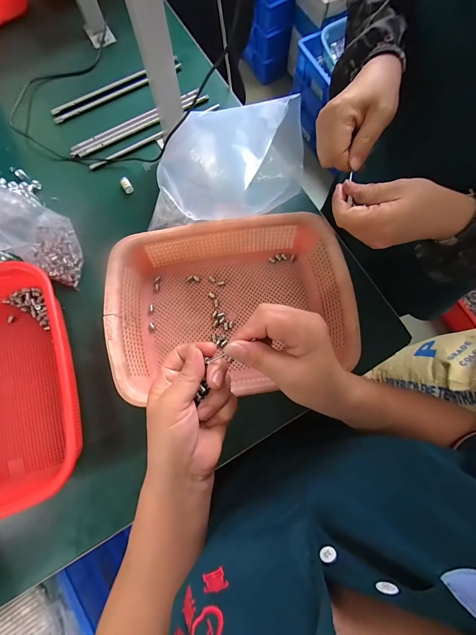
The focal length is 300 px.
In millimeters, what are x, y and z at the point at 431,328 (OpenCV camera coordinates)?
(757, 44, 1184)

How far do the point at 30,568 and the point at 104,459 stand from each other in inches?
5.93

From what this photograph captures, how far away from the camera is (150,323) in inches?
16.85

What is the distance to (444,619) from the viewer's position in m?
0.14

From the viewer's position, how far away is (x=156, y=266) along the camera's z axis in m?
0.44

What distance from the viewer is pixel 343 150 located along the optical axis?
295 millimetres

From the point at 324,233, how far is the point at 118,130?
0.39 m

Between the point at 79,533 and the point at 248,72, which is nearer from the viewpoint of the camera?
the point at 79,533

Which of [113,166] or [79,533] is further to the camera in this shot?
[113,166]

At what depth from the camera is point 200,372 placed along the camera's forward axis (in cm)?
27.5

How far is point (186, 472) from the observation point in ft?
0.85

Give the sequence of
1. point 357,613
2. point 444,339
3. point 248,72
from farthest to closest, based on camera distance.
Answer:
1. point 248,72
2. point 444,339
3. point 357,613

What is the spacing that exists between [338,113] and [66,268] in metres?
0.40

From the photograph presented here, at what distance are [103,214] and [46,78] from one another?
29.9 centimetres

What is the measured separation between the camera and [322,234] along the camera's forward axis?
0.39 metres

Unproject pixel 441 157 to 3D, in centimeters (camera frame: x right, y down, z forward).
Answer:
(24.6, -19.3, 36.6)

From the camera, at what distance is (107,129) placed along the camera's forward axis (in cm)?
51.5

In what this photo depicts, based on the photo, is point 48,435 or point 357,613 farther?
point 48,435

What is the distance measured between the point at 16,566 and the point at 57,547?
0.06 meters

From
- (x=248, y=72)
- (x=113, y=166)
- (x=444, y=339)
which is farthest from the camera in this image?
(x=248, y=72)

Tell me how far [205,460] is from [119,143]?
507 millimetres

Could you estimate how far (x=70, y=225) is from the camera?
466 millimetres

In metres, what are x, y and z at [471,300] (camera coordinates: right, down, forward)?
(0.945, -0.069, 1.227)
